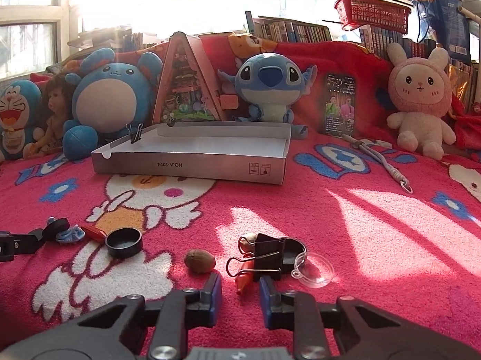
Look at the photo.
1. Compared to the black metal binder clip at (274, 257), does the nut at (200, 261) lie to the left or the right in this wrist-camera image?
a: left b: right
a
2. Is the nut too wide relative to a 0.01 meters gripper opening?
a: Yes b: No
a
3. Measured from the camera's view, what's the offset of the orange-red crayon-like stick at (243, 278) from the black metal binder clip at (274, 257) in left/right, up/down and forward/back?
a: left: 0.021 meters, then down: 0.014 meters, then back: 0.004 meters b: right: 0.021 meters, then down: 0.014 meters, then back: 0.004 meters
a
